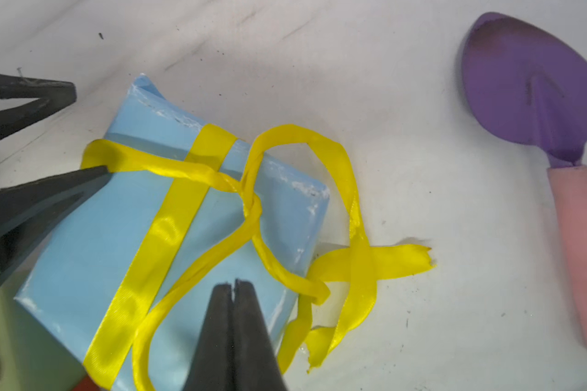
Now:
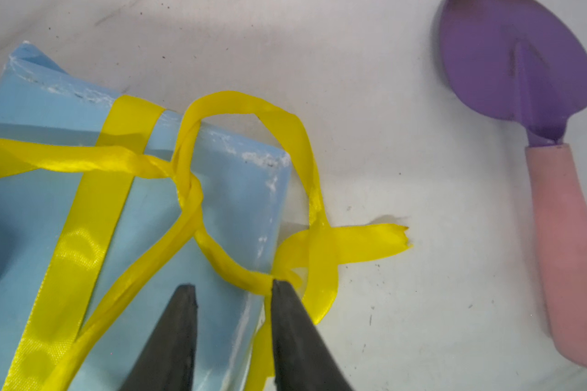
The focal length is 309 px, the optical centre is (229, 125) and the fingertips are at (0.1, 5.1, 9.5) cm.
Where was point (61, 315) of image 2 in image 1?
[148, 275]
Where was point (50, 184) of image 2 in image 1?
[150, 181]
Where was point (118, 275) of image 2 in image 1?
[195, 257]
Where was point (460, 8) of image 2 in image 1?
[481, 45]
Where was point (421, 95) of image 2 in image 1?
[447, 122]
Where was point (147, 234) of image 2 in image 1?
[215, 229]
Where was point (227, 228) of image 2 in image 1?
[273, 236]
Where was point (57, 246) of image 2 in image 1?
[151, 226]
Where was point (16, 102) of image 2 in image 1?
[133, 119]
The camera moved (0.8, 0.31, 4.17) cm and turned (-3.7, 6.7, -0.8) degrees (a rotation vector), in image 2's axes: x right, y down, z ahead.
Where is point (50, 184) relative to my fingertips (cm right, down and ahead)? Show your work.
Match in image 1: (150, 181)
Lens distortion: small
Corrected for the turn = (150, 181) rotated by (3.7, -6.7, 0.8) degrees = (110, 161)
Parallax in x = 110 − 50 = 60 px
Pixels from centre = 110 − 229 = -119 px
Depth = (focal length × move right − pixels from centre × move ahead) / parallax = (309 × 0.8 − (-119) × 4.17) / 60 = (247.2 − (-496.23)) / 60 = 743.43 / 60 = 12.4 cm
Right of the camera ≈ -7.2 cm
Down from the camera ≈ 2.2 cm
From the fingertips = (right, down, depth) − fingertips = (-7.2, 2.2, 12.4) − (0.1, 5.1, 9.5) = (-7.3, -2.9, 2.9) cm
Is that point where the fingertips would close? no
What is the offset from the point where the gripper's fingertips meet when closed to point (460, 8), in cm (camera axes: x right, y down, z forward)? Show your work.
Match in image 1: (481, 45)
Lens distortion: small
Corrected for the turn = (481, 45) rotated by (3.7, -6.7, 0.8) degrees = (431, 34)
Parallax in x = 431 − 460 = -29 px
Pixels from centre = 431 − 229 = 202 px
Depth = (focal length × move right − pixels from centre × move ahead) / parallax = (309 × 0.8 − 202 × 4.17) / (-29) = (247.2 − 842.34) / (-29) = -595.14 / (-29) = 20.5 cm
Right of the camera ≈ 15.4 cm
Down from the camera ≈ -7.2 cm
From the fingertips = (right, down, depth) − fingertips = (15.4, -7.2, 20.5) − (0.1, 5.1, 9.5) = (15.3, -12.3, 11.0) cm
Is that point where the fingertips would close? no
